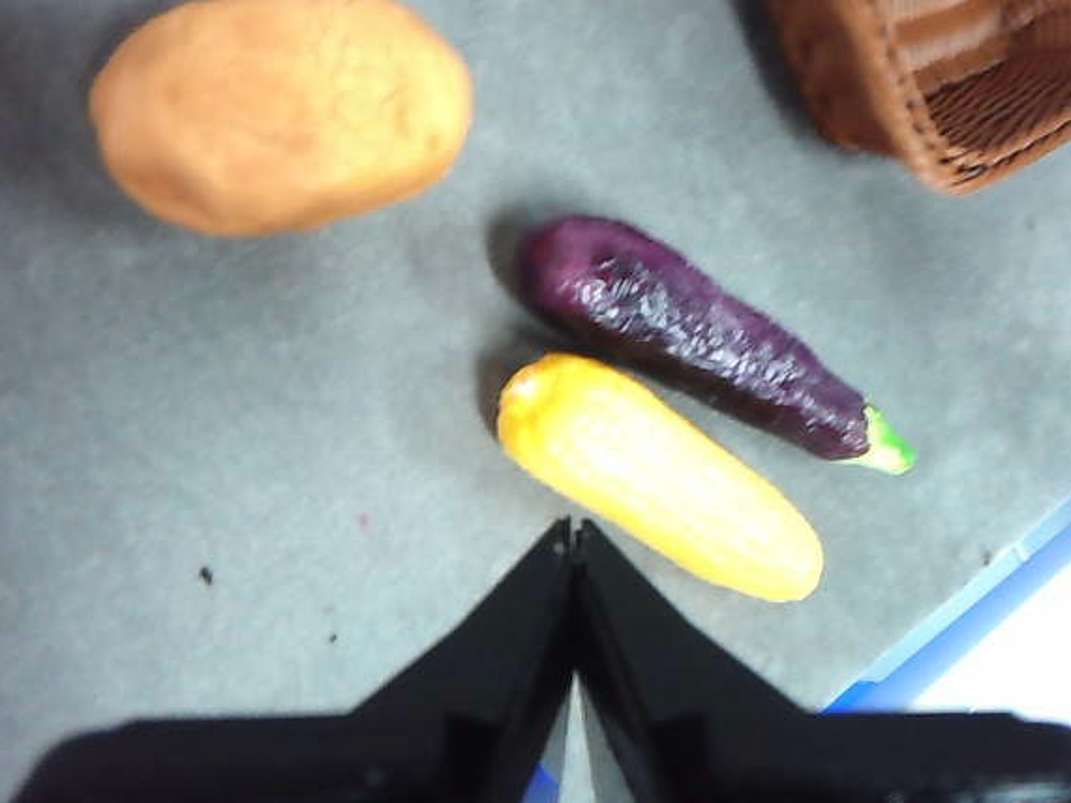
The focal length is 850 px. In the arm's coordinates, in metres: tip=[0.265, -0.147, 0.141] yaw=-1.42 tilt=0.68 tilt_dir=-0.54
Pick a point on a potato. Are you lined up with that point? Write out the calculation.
Potato: at (269, 107)
Going straight down, the gripper lands at: (369, 530)
Offset right in the picture ≈ -0.040 m
Offset up in the picture ≈ 0.093 m
Picture right, in the arm's axes = (cos(yaw), sin(yaw)) = (cos(-1.42), sin(-1.42)) = (0.150, -0.989)
Picture up, in the arm's axes = (-sin(yaw), cos(yaw)) = (0.989, 0.150)
Move = offset right × picture right + offset up × picture up = -0.040 × (0.150, -0.989) + 0.093 × (0.989, 0.150) = (0.086, 0.054) m
Target = tip + move = (0.265, -0.147) + (0.086, 0.054) = (0.351, -0.093) m
Distance to move = √(0.086² + 0.054²) = 0.102 m
Lined up (within 0.02 m)? 0.102 ≥ 0.02, so no
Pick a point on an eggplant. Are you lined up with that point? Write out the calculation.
Eggplant: at (593, 276)
Going straight down, the gripper lands at: (369, 530)
Offset right in the picture ≈ 0.054 m
Offset up in the picture ≈ 0.073 m
Picture right, in the arm's axes = (cos(yaw), sin(yaw)) = (cos(-1.42), sin(-1.42)) = (0.150, -0.989)
Picture up, in the arm's axes = (-sin(yaw), cos(yaw)) = (0.989, 0.150)
Move = offset right × picture right + offset up × picture up = 0.054 × (0.150, -0.989) + 0.073 × (0.989, 0.150) = (0.080, -0.042) m
Target = tip + move = (0.265, -0.147) + (0.080, -0.042) = (0.345, -0.189) m
Distance to move = √(0.080² + (-0.042)²) = 0.090 m
Lined up (within 0.02 m)? 0.090 ≥ 0.02, so no
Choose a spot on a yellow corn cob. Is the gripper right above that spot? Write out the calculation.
Yellow corn cob: at (582, 426)
Going straight down, the gripper lands at: (369, 530)
Offset right in the picture ≈ 0.049 m
Offset up in the picture ≈ 0.029 m
Picture right, in the arm's axes = (cos(yaw), sin(yaw)) = (cos(-1.42), sin(-1.42)) = (0.150, -0.989)
Picture up, in the arm's axes = (-sin(yaw), cos(yaw)) = (0.989, 0.150)
Move = offset right × picture right + offset up × picture up = 0.049 × (0.150, -0.989) + 0.029 × (0.989, 0.150) = (0.036, -0.044) m
Target = tip + move = (0.265, -0.147) + (0.036, -0.044) = (0.301, -0.191) m
Distance to move = √(0.036² + (-0.044)²) = 0.057 m
Lined up (within 0.02 m)? 0.057 ≥ 0.02, so no
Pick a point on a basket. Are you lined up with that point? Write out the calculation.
Basket: at (953, 47)
Going straight down, the gripper lands at: (369, 530)
Offset right in the picture ≈ 0.245 m
Offset up in the picture ≈ 0.204 m
Picture right, in the arm's axes = (cos(yaw), sin(yaw)) = (cos(-1.42), sin(-1.42)) = (0.150, -0.989)
Picture up, in the arm's axes = (-sin(yaw), cos(yaw)) = (0.989, 0.150)
Move = offset right × picture right + offset up × picture up = 0.245 × (0.150, -0.989) + 0.204 × (0.989, 0.150) = (0.239, -0.212) m
Target = tip + move = (0.265, -0.147) + (0.239, -0.212) = (0.504, -0.359) m
Distance to move = √(0.239² + (-0.212)²) = 0.319 m
Lined up (within 0.02 m)? 0.319 ≥ 0.02, so no
